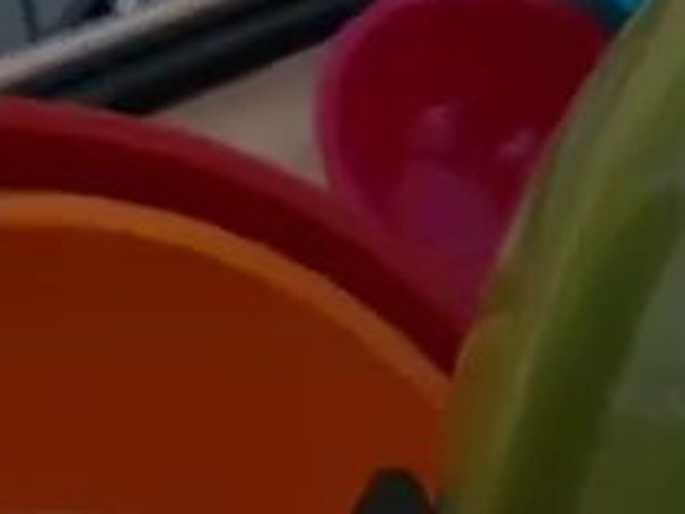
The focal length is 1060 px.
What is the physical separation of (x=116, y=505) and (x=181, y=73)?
16.4 cm

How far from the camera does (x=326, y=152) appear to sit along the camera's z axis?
309 mm

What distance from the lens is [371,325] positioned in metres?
0.230

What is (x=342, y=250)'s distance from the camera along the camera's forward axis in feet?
0.767

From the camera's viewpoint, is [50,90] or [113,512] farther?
[50,90]

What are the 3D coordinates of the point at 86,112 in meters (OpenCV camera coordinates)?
(-0.054, -0.030, 0.232)

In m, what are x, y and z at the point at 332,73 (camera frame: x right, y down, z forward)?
(-0.003, -0.055, 0.328)

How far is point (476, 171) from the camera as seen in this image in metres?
0.362

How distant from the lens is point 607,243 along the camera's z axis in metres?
0.068

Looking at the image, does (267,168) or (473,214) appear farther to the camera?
(473,214)

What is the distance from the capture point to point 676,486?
130 mm

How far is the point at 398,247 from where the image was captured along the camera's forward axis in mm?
234

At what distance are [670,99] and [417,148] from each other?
0.959 ft

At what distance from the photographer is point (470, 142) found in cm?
36.2

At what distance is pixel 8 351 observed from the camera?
0.774 ft

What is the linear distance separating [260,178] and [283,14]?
0.150 m

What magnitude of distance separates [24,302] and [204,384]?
0.141 feet

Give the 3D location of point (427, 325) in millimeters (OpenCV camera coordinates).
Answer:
(19, 15, 230)

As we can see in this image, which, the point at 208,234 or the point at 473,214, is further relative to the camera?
the point at 473,214

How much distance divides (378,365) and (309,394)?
18mm

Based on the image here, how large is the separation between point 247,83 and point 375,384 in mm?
171
